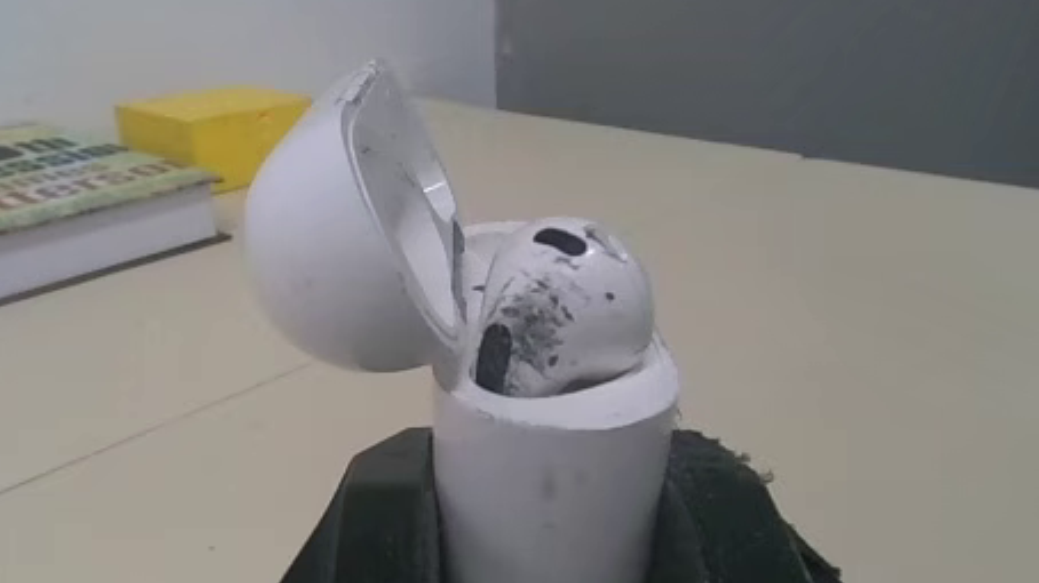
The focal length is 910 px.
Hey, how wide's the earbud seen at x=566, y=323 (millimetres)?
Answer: 14mm
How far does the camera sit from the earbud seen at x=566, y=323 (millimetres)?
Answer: 70mm
